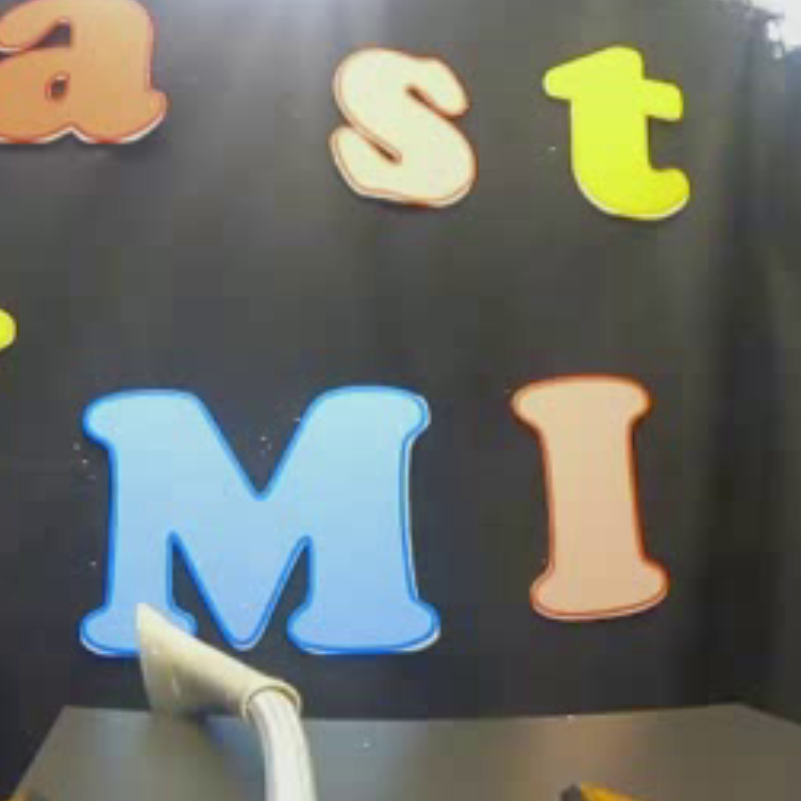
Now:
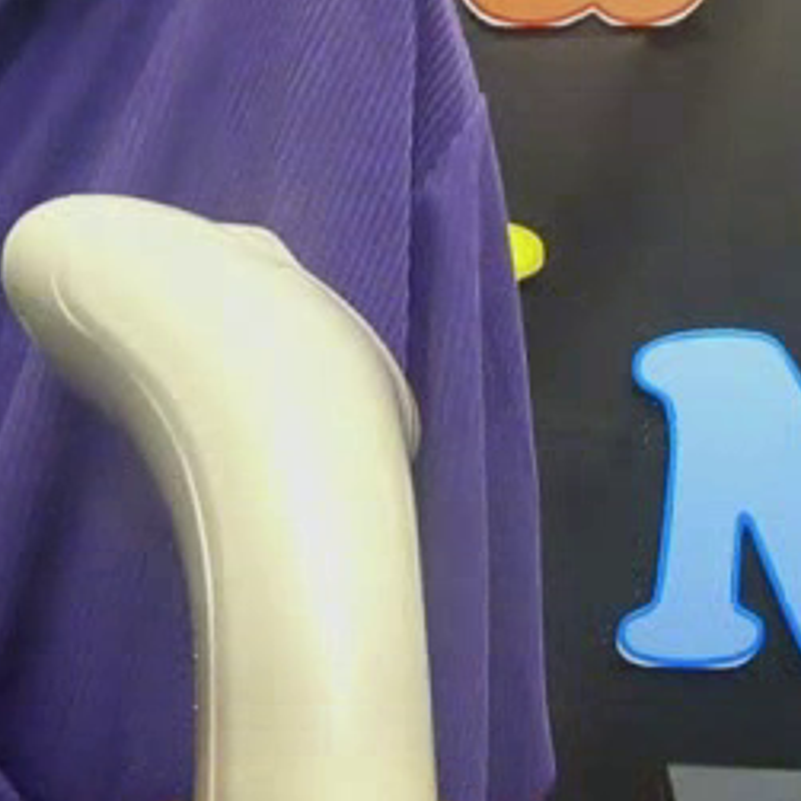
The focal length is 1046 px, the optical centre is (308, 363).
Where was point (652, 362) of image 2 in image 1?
[98, 415]
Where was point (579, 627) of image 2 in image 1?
[43, 624]
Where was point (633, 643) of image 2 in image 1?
[92, 636]
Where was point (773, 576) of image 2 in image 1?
[200, 583]
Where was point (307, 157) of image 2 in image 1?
out of view
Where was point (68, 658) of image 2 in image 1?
out of view
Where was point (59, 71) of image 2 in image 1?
out of view
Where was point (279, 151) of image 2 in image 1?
out of view
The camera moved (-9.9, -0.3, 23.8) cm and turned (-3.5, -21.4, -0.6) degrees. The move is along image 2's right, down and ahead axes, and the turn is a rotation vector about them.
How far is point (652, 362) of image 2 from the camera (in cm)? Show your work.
In image 1: (98, 415)
Lens distortion: too large to triangulate
Depth by eye ≈ 80.5 cm
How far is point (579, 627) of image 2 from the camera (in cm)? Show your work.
In image 1: (43, 624)
Lens distortion: too large to triangulate
Depth by eye ≈ 76.4 cm
